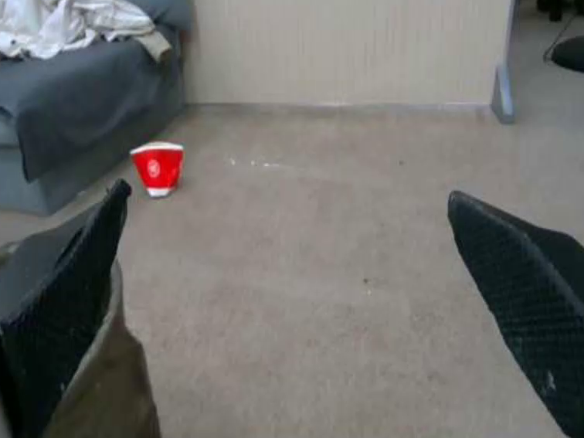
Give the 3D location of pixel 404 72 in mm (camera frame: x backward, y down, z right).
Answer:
(-1358, -388, 391)

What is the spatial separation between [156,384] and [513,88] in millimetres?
1434

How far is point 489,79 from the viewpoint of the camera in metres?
1.30

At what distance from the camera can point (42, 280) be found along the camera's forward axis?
77mm

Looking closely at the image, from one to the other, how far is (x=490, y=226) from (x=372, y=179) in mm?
933

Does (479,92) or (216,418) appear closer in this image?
(216,418)

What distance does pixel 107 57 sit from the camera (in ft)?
3.67

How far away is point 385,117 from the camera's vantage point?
1.33 metres

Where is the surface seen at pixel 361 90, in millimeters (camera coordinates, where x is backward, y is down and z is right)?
(-1416, -356, 251)

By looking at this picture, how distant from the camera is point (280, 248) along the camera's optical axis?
836mm

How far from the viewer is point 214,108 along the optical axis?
156.6cm

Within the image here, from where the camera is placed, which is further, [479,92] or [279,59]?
[279,59]

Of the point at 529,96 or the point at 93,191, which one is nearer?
the point at 93,191

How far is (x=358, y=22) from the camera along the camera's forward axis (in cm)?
133.3

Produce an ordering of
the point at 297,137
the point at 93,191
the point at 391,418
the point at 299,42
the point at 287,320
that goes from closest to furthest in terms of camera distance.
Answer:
the point at 391,418 < the point at 287,320 < the point at 93,191 < the point at 297,137 < the point at 299,42

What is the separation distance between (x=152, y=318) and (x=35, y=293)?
0.68m

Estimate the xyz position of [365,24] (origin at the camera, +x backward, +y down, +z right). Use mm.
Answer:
(-1331, -509, 253)

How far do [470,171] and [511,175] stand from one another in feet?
0.30

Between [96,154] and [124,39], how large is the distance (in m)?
0.32

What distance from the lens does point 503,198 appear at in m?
0.92

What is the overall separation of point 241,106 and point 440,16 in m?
0.76

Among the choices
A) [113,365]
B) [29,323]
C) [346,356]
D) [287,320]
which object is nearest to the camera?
[29,323]

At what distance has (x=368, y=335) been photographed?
2.095ft
